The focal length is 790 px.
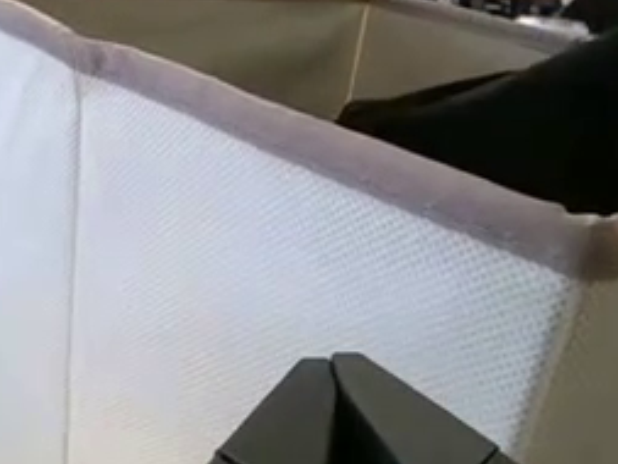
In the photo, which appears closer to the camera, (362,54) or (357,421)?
(357,421)

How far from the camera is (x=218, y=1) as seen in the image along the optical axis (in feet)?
1.311

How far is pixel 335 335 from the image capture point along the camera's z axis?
18.7 cm

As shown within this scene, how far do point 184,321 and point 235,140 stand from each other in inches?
2.25

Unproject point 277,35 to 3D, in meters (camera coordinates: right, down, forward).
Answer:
(-0.018, -0.107, 0.433)

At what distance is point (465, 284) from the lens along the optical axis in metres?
0.159

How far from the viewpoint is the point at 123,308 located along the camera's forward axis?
239 millimetres

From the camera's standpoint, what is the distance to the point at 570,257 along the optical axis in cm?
14.5

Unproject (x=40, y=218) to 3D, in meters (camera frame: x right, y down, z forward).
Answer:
(-0.090, -0.004, 0.261)

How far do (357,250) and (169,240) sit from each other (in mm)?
67

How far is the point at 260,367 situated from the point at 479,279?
71 mm

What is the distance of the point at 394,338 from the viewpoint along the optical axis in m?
0.175

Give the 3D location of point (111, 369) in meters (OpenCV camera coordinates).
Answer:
(-0.063, 0.044, 0.248)

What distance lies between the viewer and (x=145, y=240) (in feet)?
0.742

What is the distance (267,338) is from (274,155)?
4.7cm

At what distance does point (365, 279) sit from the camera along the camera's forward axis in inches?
6.91

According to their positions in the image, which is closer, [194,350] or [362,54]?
[194,350]

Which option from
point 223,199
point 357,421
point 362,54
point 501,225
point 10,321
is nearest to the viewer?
point 357,421

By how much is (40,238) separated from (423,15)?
277 mm

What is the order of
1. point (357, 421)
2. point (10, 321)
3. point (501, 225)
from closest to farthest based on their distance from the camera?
point (357, 421)
point (501, 225)
point (10, 321)

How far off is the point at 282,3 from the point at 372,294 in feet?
0.950

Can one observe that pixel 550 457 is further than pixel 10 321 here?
No

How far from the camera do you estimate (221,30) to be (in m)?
0.406
